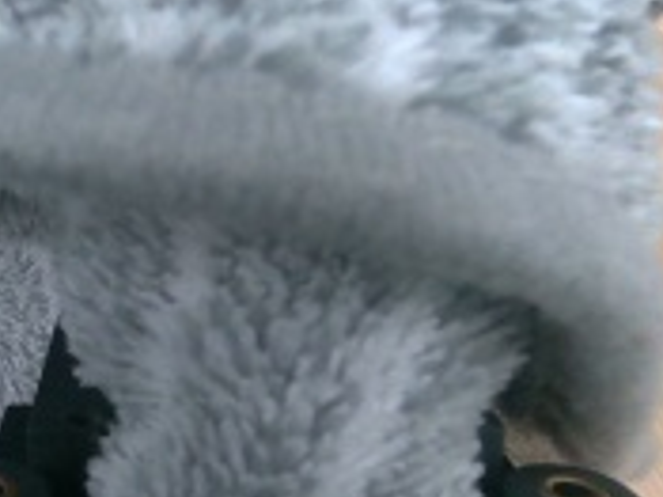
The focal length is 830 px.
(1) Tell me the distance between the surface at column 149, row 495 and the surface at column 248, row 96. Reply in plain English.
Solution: They're about 1.3 inches apart.
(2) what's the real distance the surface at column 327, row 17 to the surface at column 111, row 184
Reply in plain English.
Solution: Roughly 0.9 inches.
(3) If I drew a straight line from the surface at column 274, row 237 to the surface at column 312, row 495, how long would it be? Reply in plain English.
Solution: Close to 0.8 inches.
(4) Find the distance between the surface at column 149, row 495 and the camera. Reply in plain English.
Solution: I'd estimate 2.7 inches.
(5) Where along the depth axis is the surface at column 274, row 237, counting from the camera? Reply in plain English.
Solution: The depth is 2.7 inches.
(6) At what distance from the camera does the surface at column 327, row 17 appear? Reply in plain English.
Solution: 2.7 inches or so.
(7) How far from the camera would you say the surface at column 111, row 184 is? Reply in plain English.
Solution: It's roughly 2.7 inches from the lens.
